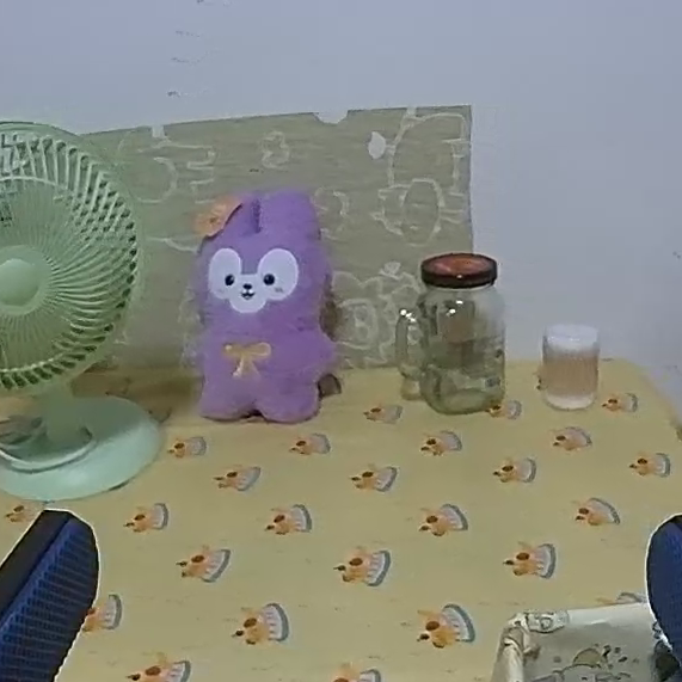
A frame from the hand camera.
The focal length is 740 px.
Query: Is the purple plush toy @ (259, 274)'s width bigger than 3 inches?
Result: yes
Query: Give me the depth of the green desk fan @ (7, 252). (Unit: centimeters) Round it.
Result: 48 centimeters
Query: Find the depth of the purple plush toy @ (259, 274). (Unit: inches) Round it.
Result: 28 inches
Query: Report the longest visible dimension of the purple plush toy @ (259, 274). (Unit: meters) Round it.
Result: 0.22 meters
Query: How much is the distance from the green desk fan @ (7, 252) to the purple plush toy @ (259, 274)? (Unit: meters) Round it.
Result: 0.27 meters
